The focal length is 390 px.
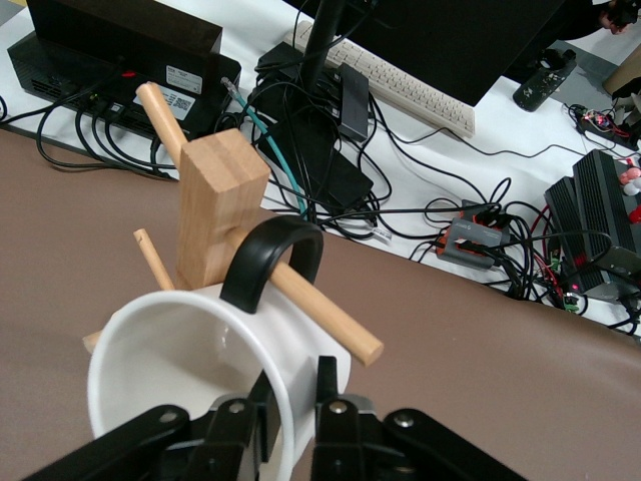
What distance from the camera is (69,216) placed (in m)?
0.46

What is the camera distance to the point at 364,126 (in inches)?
27.73

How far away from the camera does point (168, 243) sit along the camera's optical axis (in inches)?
19.22

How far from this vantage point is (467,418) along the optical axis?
1.628 feet

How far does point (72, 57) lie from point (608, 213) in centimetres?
87.1

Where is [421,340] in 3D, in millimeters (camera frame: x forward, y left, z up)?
(534, -134, -132)

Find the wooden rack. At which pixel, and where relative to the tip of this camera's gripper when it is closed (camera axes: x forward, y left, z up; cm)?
(221, 200), offset (-2.5, 2.6, 7.8)

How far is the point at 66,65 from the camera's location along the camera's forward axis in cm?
53.2

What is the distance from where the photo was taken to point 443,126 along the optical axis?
817mm

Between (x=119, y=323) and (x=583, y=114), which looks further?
(x=583, y=114)

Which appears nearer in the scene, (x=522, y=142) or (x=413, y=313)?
(x=413, y=313)

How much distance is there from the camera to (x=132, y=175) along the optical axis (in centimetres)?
51.9

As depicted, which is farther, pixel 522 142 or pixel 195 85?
pixel 522 142

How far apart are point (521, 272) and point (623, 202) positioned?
23.4 cm

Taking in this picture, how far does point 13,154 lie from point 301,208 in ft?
1.22

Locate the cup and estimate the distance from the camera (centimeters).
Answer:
(191, 351), 20.7 centimeters

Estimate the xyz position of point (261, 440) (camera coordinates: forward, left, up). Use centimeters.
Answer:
(12.4, 2.0, -6.3)

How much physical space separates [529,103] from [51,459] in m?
1.14

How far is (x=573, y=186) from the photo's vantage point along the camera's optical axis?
75.6 centimetres
